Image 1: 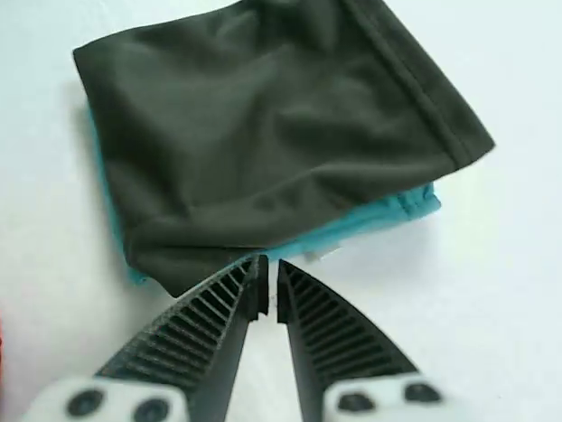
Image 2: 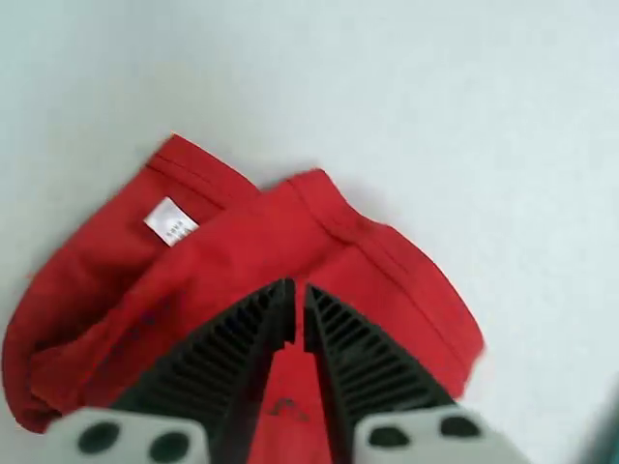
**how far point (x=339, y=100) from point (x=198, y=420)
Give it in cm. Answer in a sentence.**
As the crow flies, point (x=339, y=100) to point (x=198, y=420) is 17.0cm.

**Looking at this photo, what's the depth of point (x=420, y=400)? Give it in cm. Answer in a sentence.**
The distance from the camera to point (x=420, y=400) is 8.4cm.

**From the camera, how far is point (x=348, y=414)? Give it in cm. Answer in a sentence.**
Looking through the camera, point (x=348, y=414) is about 8.2cm away.

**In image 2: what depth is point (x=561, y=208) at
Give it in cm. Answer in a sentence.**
Along the camera's viewing axis, point (x=561, y=208) is 21.8cm out.

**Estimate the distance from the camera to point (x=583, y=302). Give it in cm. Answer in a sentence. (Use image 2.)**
The camera is separated from point (x=583, y=302) by 21.7cm.

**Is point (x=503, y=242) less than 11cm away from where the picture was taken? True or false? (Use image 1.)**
False

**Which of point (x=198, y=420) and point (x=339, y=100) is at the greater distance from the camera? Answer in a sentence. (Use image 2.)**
Out of point (x=198, y=420) and point (x=339, y=100), the one further from the camera is point (x=339, y=100).

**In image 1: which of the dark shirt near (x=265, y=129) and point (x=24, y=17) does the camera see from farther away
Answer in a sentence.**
Ranking the dark shirt near (x=265, y=129) and point (x=24, y=17) by depth, the farther comes out as point (x=24, y=17).

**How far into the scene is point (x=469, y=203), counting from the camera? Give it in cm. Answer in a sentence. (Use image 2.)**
The camera depth at point (x=469, y=203) is 21.6cm.

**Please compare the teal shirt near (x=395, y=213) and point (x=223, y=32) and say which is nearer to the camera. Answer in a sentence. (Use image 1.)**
Of point (x=223, y=32) and the teal shirt near (x=395, y=213), the one nearer the lens is the teal shirt near (x=395, y=213).

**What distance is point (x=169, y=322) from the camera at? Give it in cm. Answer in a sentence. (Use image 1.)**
From where the picture was taken, point (x=169, y=322) is about 9.8cm away.

